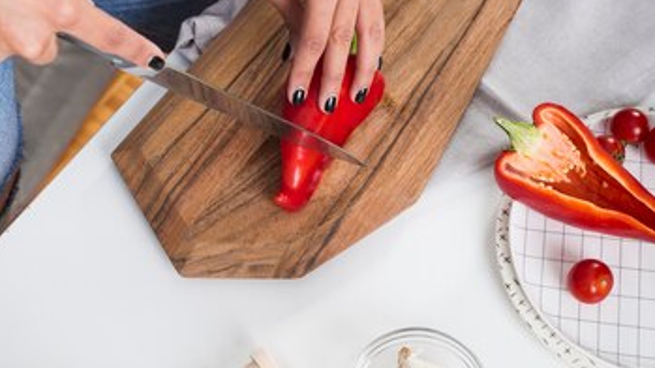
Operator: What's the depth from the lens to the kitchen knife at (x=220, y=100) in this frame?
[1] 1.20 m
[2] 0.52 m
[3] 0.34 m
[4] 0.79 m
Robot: 1
